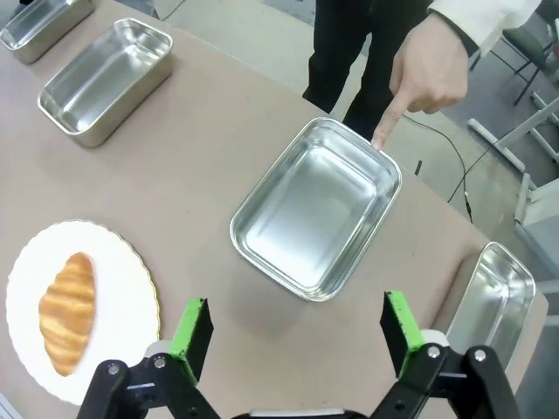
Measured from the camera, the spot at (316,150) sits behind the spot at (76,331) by 12 centimetres.
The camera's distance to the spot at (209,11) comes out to 159 centimetres.
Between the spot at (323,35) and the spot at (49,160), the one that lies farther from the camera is the spot at (323,35).
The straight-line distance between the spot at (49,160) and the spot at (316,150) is 37 centimetres.
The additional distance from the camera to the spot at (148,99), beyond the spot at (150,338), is 9 centimetres.
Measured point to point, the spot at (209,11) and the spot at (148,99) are 163 centimetres apart.
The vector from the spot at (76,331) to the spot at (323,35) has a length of 93 centimetres.
